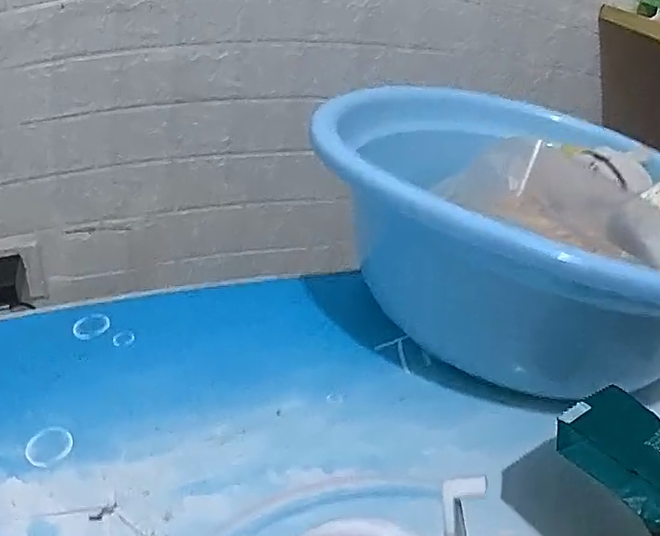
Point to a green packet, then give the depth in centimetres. (637, 450), 15.5 centimeters
